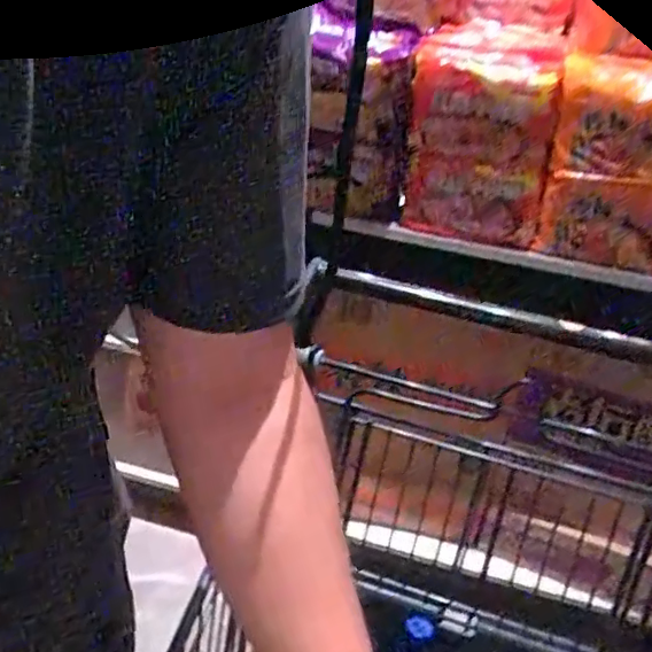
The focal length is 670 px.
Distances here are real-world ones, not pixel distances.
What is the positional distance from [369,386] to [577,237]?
55.3cm

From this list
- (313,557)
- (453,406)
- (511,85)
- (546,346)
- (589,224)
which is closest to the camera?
(313,557)

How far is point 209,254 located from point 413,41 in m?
0.682

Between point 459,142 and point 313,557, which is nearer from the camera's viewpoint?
point 313,557

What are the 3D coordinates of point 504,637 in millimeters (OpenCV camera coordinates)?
(180, 315, 676)

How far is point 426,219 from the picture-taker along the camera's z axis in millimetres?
1050

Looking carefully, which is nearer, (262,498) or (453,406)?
(262,498)

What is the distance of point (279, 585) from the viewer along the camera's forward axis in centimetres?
37.5

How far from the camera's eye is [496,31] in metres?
1.278

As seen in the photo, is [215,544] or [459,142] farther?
[459,142]

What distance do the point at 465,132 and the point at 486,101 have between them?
0.051 meters

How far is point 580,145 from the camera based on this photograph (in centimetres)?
94.0

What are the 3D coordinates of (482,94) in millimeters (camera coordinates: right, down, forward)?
(220, -325, 939)

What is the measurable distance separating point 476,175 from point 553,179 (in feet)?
0.404

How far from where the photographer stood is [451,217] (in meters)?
1.046

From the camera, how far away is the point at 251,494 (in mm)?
374

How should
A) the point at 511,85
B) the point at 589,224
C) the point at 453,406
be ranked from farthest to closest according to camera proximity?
1. the point at 589,224
2. the point at 511,85
3. the point at 453,406

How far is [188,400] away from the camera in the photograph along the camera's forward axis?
0.416 m

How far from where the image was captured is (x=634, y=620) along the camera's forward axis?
0.698 m

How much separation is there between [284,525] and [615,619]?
53.5 centimetres

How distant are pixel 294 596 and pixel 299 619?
0.044ft

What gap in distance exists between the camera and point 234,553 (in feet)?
1.255

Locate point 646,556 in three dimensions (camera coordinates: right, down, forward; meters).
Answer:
(0.319, 0.229, 0.665)
